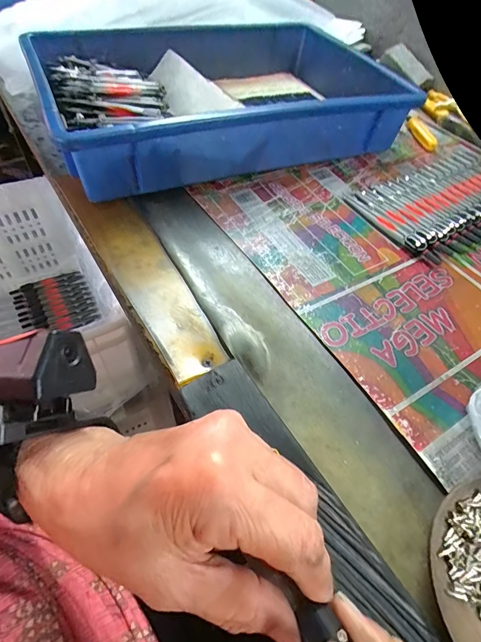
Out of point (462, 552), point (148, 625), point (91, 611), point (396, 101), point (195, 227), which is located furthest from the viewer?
point (396, 101)

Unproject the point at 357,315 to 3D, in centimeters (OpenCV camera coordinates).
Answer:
(10.1, -0.5, 30.3)

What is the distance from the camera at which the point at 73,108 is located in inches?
14.38

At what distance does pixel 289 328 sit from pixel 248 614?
0.194 m

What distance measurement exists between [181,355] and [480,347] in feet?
0.806

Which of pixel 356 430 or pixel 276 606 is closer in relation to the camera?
pixel 276 606

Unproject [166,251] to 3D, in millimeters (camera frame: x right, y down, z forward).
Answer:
(-68, -64, 321)

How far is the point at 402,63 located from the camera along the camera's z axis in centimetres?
55.9

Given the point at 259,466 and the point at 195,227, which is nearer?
the point at 259,466

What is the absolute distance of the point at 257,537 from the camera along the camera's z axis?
0.115 m

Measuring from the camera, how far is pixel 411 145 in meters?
0.489

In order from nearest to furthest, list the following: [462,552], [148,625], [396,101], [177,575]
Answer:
[177,575] < [462,552] < [148,625] < [396,101]

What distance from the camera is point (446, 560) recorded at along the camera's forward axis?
19.0 cm

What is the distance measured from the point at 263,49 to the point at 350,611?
0.677 metres

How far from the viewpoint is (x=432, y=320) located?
12.06 inches

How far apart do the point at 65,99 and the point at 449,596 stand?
0.522m

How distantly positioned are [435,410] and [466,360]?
0.060m

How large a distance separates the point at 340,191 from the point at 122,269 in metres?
0.266

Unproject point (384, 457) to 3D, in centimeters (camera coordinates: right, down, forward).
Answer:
(9.5, 9.1, 23.2)

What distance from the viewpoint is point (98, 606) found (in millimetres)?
226

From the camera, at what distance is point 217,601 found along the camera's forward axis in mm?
126

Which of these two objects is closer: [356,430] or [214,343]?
[356,430]

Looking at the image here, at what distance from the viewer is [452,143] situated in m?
0.510
